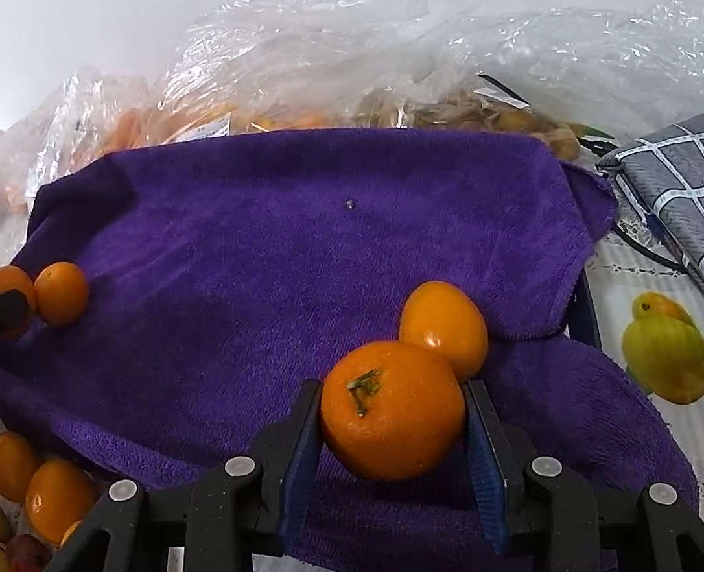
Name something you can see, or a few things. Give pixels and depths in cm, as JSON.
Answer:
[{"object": "orange", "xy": [393, 410], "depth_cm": 9.5}]

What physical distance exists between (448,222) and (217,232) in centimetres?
13.5

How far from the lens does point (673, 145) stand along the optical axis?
0.572 ft

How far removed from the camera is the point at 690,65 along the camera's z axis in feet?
0.482

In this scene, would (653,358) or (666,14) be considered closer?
(653,358)

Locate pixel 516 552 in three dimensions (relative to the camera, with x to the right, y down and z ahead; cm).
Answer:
(3.0, 5.2, 6.0)

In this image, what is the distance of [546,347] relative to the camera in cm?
13.7

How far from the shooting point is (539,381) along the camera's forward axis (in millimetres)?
130

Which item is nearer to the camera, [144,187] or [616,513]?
[616,513]

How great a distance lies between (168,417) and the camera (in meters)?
0.149

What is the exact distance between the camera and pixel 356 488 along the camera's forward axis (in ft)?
0.394

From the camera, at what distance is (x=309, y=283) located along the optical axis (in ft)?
0.624

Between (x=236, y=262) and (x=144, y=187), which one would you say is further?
(x=144, y=187)

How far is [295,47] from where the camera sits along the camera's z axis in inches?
10.20

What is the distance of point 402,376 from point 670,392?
0.123m

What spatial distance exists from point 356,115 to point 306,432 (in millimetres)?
215

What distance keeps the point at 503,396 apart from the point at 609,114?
0.744 feet

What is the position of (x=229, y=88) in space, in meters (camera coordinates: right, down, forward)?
(-0.098, -0.151, 0.273)
